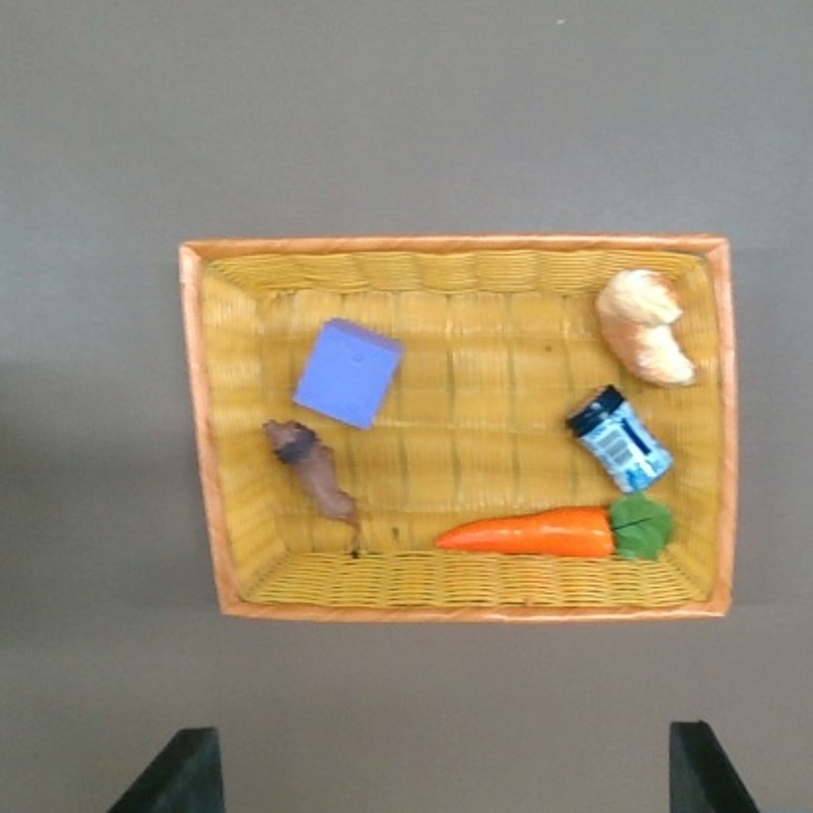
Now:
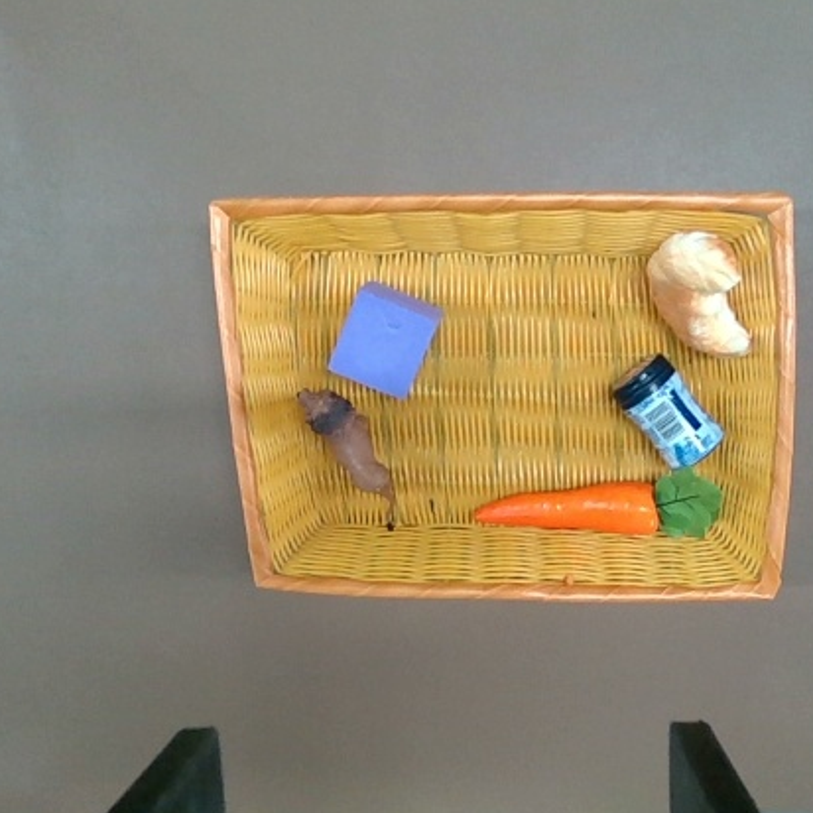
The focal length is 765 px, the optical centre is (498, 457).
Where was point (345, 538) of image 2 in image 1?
[311, 566]
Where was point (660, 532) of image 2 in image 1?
[615, 555]
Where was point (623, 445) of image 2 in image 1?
[577, 472]
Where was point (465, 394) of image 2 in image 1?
[426, 425]
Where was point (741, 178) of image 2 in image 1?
[682, 220]
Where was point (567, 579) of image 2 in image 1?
[527, 602]
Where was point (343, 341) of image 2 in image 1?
[309, 375]
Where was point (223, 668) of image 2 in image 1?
[189, 699]
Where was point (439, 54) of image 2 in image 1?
[400, 106]
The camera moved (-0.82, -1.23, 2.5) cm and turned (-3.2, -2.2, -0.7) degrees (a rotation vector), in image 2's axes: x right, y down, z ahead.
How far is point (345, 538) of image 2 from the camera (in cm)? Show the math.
In image 1: (311, 566)
Lens distortion: small
Without the rotation = (311, 566) rotated by (3.2, 2.2, 0.7) degrees = (342, 520)
Disparity in y = 520 - 538 = -18 px
Pixels from centre = 520 - 457 = 63 px
Depth = (focal length * move down - pixels from centre * move ahead) / disparity = (765 * (-1.23) - 63 * 2.5) / (-18) = (-940.95 - 157.5) / (-18) = -1098.45 / (-18) = 61.0 cm
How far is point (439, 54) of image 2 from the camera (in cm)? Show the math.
In image 1: (400, 106)
Lens distortion: small
Without the rotation = (400, 106) rotated by (3.2, 2.2, 0.7) degrees = (432, 53)
Disparity in x = 432 - 439 = -7 px, too small to triangulate
Depth by eye: about 54.9 cm
